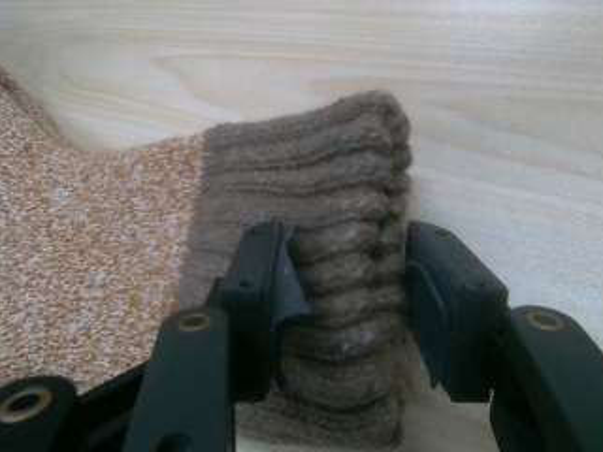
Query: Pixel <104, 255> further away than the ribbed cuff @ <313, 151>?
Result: Yes
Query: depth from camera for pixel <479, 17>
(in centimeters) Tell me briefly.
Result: Pixel <479, 17> sits 14.4 centimeters from the camera.
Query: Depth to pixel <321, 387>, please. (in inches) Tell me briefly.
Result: The camera is separated from pixel <321, 387> by 3.1 inches.
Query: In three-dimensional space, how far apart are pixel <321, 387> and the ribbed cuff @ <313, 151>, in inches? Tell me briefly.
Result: The Euclidean distance from pixel <321, 387> to the ribbed cuff @ <313, 151> measures 2.0 inches.
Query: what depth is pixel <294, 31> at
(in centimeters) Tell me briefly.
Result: Along the camera's viewing axis, pixel <294, 31> is 16.9 centimeters out.
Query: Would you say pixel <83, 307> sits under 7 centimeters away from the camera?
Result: No
